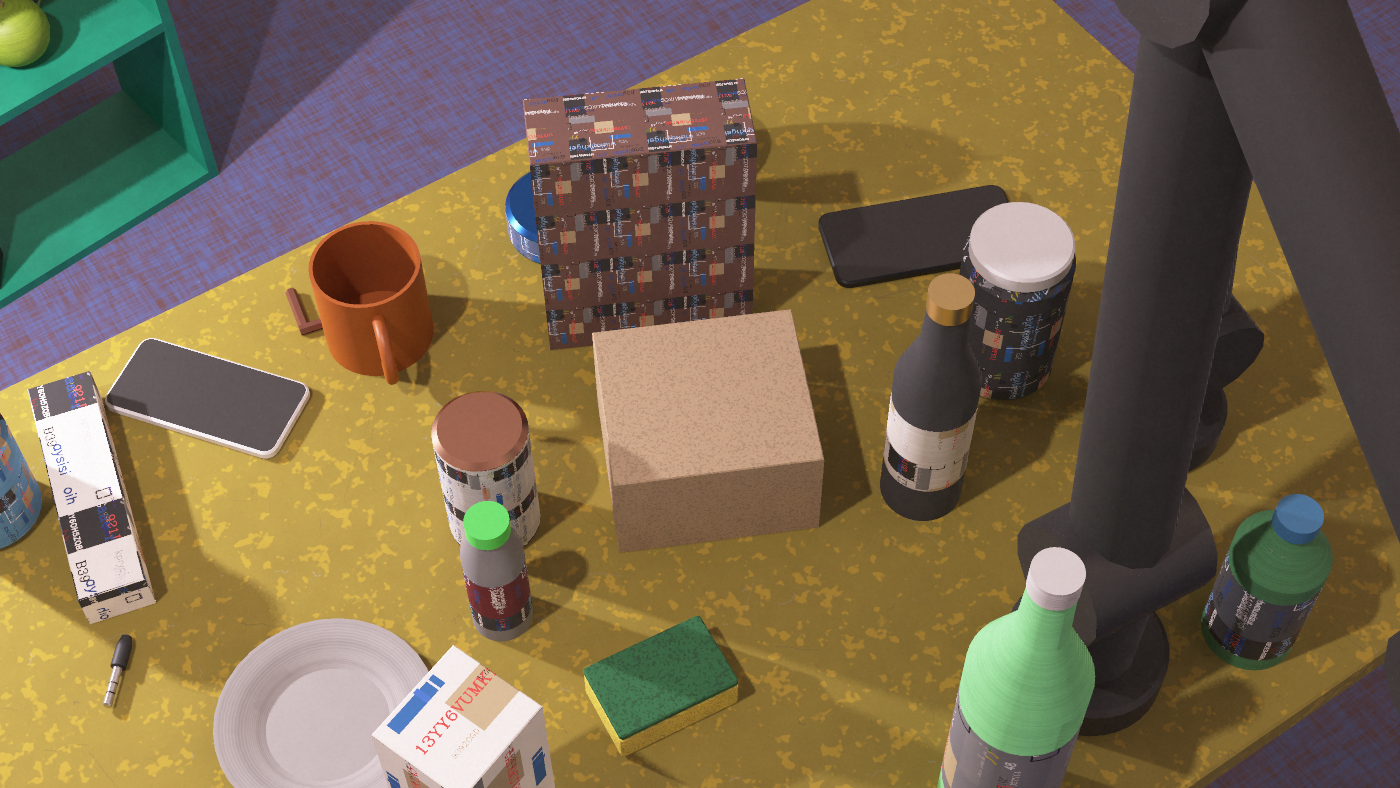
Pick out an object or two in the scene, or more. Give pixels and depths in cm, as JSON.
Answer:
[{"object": "bottle", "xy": [1023, 687], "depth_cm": 112.6}]

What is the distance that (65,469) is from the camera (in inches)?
56.23

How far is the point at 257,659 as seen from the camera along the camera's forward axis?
1.361m

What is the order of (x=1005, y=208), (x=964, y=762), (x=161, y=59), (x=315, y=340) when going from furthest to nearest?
(x=161, y=59), (x=315, y=340), (x=1005, y=208), (x=964, y=762)

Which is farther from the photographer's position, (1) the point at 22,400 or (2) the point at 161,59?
(2) the point at 161,59

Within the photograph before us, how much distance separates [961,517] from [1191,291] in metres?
0.451

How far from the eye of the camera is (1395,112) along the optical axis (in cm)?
256.5

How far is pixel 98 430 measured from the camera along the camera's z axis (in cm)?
144.8

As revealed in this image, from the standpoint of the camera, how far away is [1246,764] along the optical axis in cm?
203.6

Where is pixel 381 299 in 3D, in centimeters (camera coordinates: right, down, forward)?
(-25.1, -7.4, 155.6)

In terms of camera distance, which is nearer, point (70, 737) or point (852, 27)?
point (70, 737)

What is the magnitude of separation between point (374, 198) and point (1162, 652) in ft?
4.665

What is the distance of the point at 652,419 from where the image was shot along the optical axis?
138.4 centimetres

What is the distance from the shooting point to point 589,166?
136.6 centimetres

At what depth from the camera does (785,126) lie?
1666 millimetres

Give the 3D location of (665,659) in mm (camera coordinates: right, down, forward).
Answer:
(-23, 180, 1340)

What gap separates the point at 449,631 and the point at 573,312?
265 mm

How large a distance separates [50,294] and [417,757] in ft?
4.831
